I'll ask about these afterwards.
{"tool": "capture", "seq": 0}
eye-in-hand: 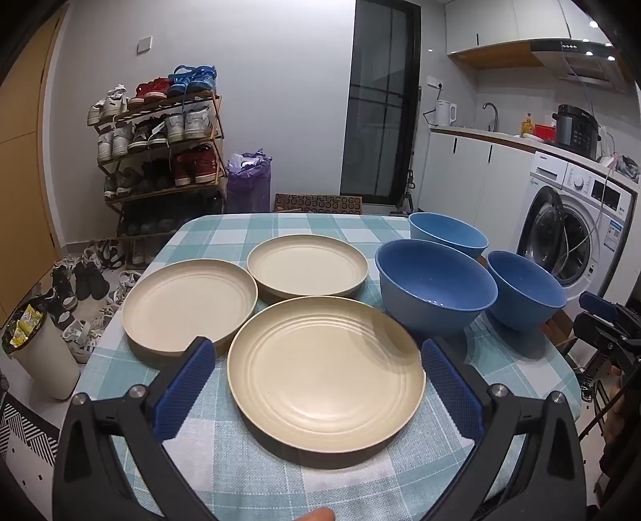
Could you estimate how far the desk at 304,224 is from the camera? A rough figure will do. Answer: About 603 mm.
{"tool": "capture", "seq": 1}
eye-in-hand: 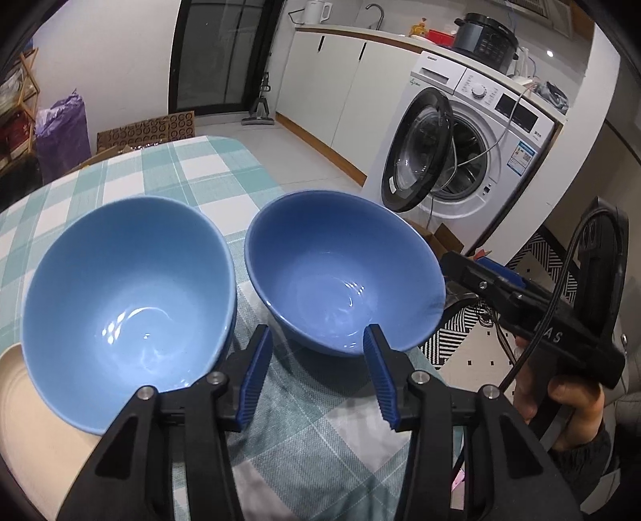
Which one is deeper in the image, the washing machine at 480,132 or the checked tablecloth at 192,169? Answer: That would be the washing machine.
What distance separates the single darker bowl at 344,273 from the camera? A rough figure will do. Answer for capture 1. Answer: It's roughly 262 mm from the lens.
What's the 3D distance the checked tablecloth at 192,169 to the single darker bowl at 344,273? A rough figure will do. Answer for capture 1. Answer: About 314 mm.
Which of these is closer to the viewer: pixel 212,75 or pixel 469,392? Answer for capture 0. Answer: The nearer one is pixel 469,392.
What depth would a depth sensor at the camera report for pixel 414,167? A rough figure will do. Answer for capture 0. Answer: Its depth is about 1958 mm.
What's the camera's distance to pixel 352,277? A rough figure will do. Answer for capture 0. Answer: I'd say 398 mm.
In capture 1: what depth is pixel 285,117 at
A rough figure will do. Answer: The depth is 1682 mm.
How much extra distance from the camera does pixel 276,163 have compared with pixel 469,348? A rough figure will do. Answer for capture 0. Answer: Approximately 942 mm.
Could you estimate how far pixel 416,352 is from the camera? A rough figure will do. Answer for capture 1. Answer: Depth: 242 mm.
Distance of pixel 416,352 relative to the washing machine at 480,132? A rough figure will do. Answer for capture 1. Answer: It's about 852 mm.
